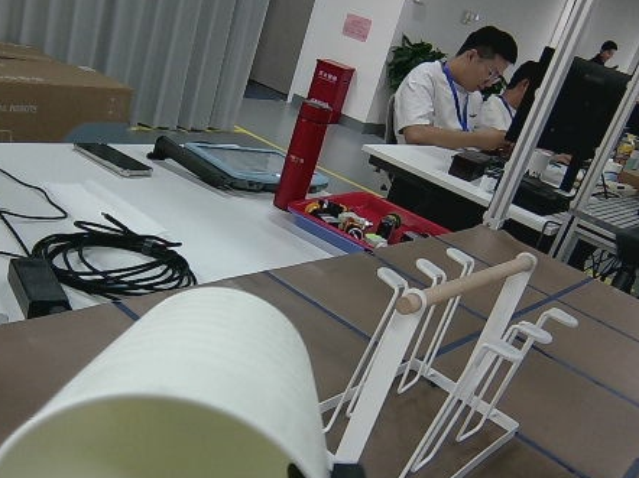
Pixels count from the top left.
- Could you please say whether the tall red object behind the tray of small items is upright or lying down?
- It is standing upright.
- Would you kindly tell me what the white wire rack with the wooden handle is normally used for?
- It is normally used for holding or hanging cups and mugs.
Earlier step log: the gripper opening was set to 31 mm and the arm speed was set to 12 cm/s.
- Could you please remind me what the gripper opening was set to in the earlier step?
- The gripper opening was set to 31 mm.
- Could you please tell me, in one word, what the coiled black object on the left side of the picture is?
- Cable
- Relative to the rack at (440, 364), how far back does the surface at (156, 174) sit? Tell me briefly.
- 0.57 m more distance.
